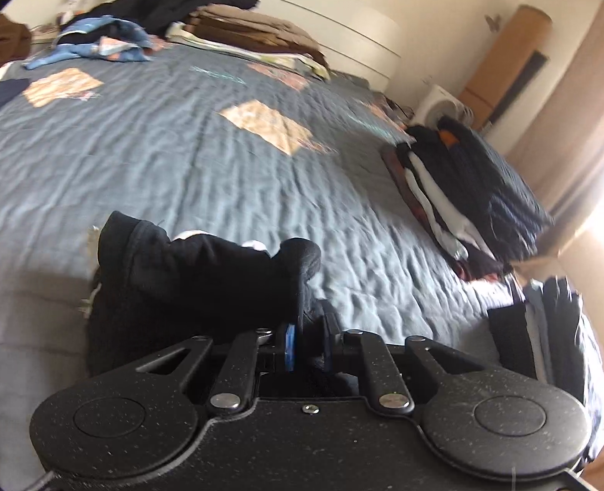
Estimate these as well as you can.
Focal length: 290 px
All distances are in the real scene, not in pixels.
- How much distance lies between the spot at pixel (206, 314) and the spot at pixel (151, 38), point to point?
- 103.3 cm
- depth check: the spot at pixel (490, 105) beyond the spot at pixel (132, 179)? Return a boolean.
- true
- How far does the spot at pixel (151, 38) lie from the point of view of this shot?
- 70.1 cm
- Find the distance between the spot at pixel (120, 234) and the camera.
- 16.0 cm
